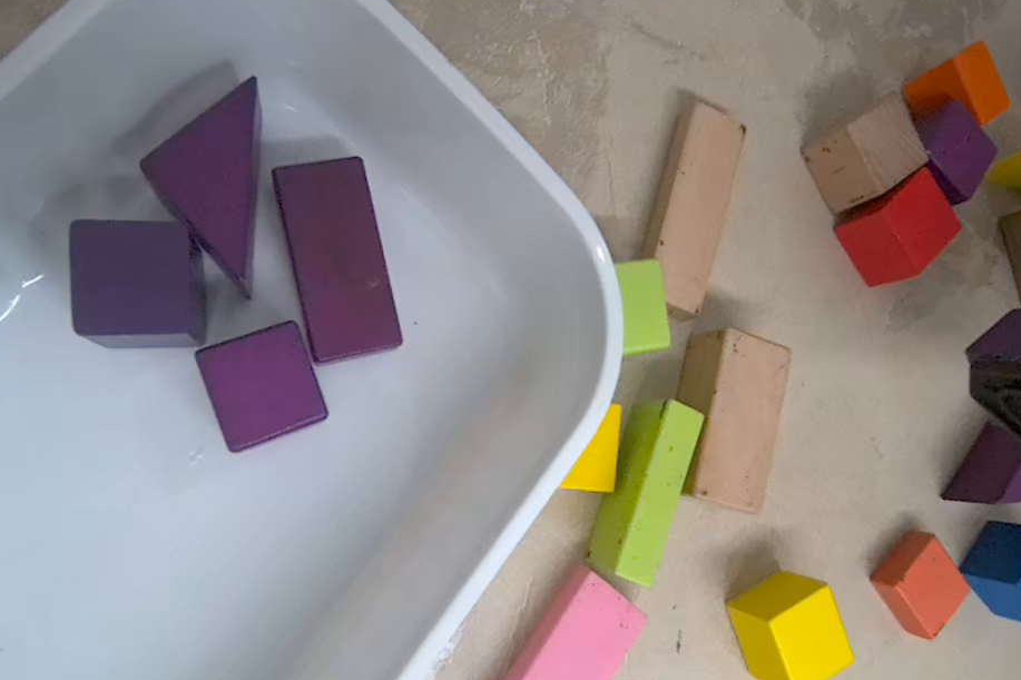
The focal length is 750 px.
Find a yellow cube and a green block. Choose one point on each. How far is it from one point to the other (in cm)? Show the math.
Yellow cube: pixel (793, 639), depth ≈ 26.8 cm
Green block: pixel (630, 538), depth ≈ 25.0 cm
Gap in the image plane ≈ 7.1 cm
Depth gap = 26.8 − 25.0 = 1.8 cm
Total distance = √(gap in the image plane² + depth gap²) = √(7.1² + 1.8²) = 7.3 cm
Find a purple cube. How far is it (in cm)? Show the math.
Pixel: (133, 259)
Opposite edges: (136, 222), (136, 346)
Size in pixels = 346 − 222 = 124 px
True size ≈ 3.2 cm
Distance = focal length × true size ÷ size in pixels = 750 × 3.2 ÷ 124 = 19.4 cm
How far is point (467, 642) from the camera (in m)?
0.261
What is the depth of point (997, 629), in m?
0.335
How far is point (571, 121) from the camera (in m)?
0.278
